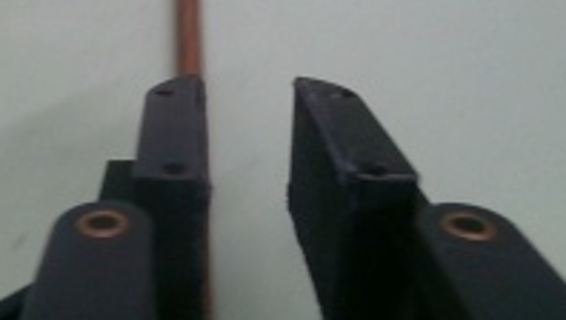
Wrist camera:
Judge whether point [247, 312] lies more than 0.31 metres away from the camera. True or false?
False

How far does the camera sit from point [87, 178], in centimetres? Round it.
12

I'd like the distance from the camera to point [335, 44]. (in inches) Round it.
6

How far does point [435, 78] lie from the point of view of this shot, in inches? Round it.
7

